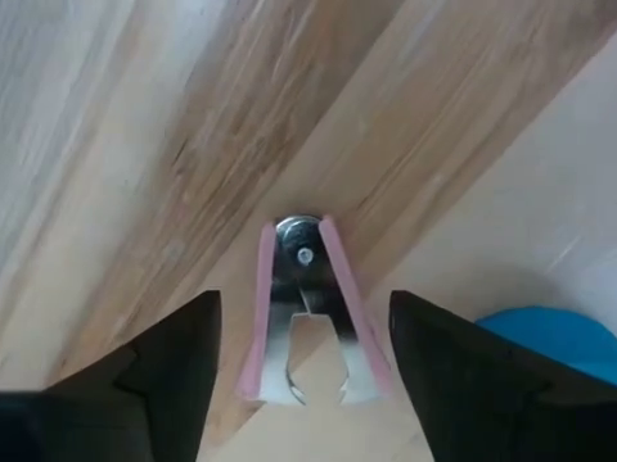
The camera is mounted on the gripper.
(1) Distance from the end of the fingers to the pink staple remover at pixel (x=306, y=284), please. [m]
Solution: 0.006 meters.
